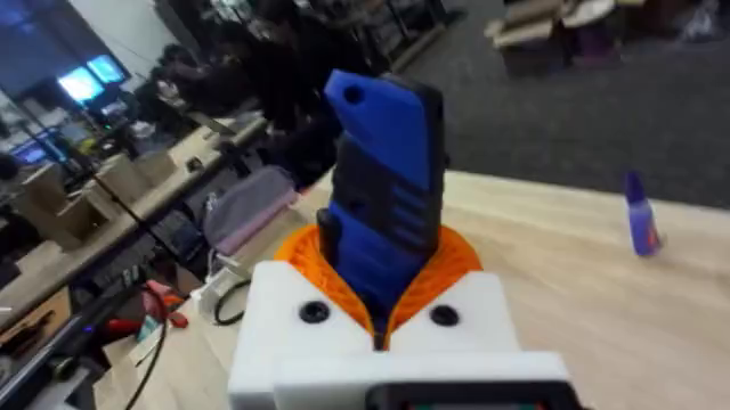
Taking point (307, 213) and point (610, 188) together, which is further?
point (610, 188)

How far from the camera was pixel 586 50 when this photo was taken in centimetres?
282.9

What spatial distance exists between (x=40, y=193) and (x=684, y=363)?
216.4cm

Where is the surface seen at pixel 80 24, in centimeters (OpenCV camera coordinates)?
(-339.5, -205.3, 487.6)

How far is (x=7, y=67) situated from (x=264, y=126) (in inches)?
161.12

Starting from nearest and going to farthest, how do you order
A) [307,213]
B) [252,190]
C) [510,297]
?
[510,297]
[252,190]
[307,213]

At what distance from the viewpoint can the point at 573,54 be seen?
9.650ft

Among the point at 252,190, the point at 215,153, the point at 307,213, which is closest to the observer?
the point at 252,190

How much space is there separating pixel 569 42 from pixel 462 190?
8.761 feet

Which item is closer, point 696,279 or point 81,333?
point 81,333

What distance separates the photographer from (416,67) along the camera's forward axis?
4.393 m

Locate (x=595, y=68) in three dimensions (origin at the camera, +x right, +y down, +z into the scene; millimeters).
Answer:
(1502, -871, 2776)

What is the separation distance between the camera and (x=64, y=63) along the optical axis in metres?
4.790

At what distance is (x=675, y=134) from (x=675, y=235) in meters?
1.825

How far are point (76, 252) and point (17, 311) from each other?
0.329m

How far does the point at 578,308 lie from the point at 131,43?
6.165 meters

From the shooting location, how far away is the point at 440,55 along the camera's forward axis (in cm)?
439.9

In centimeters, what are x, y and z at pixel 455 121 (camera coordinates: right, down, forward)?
(62.8, -57.7, 307.7)

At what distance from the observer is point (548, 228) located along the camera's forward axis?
0.623 metres

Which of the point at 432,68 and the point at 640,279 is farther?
the point at 432,68

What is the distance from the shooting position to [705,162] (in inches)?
69.62

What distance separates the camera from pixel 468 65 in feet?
12.619

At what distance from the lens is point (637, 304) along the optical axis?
1.556ft
